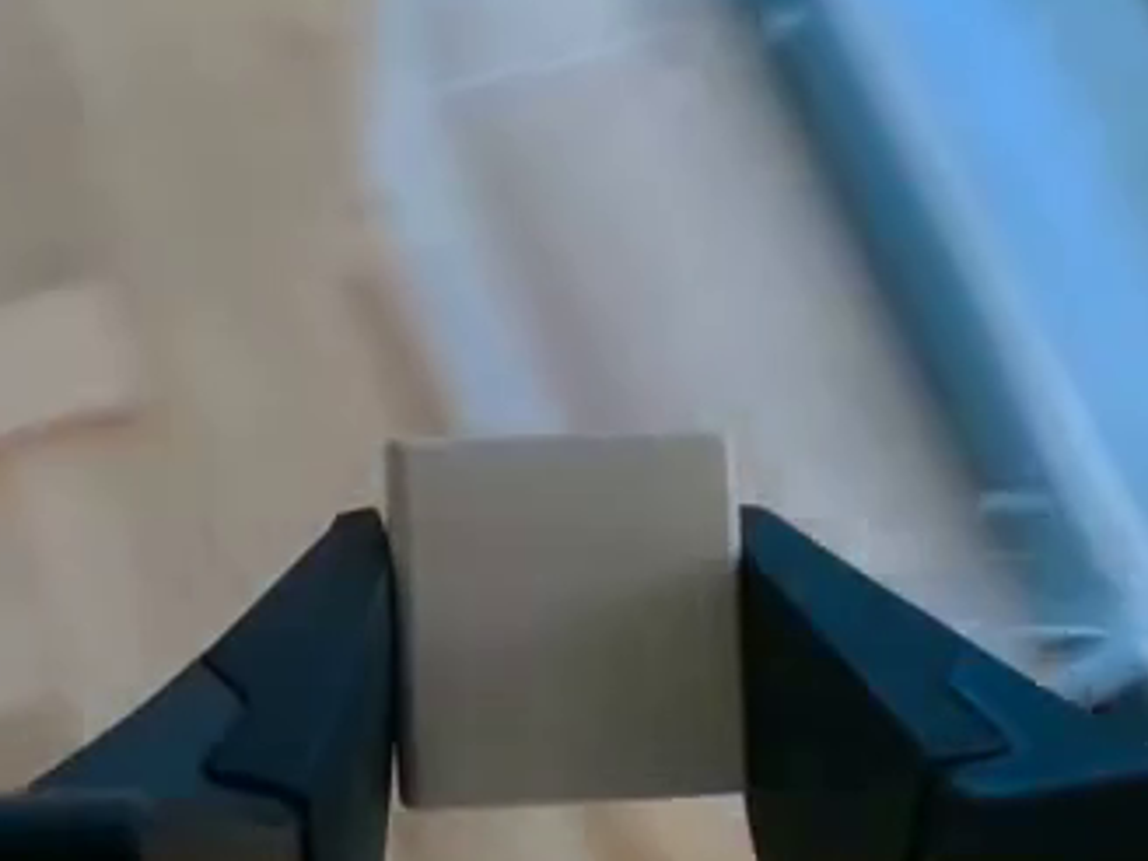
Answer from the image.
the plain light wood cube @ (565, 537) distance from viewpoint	3.6 inches
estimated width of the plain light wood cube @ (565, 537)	1.1 inches
